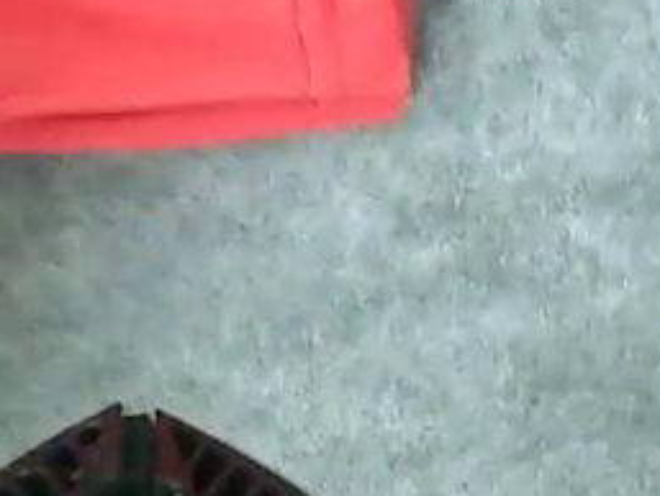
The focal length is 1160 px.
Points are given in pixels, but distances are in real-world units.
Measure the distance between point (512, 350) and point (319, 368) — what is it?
0.038 metres

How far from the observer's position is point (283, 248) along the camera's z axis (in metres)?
0.227

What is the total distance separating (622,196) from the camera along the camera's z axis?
222mm

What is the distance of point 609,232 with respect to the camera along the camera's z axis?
0.738ft

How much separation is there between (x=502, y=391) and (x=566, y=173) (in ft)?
0.155

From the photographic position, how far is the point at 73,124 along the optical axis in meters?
0.211

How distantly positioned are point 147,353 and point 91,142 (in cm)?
4.8

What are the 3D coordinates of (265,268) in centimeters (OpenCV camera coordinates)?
(-1.3, 0.4, 22.9)

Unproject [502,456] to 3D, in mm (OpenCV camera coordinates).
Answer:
(35, 43, 244)

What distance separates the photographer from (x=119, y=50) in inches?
8.17

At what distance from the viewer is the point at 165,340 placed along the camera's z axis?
235 millimetres

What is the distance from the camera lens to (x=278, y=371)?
23.7 centimetres

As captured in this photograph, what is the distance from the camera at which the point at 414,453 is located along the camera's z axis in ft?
0.802

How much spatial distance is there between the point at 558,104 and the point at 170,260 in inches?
3.11

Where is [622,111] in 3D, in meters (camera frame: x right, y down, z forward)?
(0.052, -0.024, 0.216)

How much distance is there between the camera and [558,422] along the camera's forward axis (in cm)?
24.1

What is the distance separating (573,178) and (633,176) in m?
0.010

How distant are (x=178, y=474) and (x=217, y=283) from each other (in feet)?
0.366
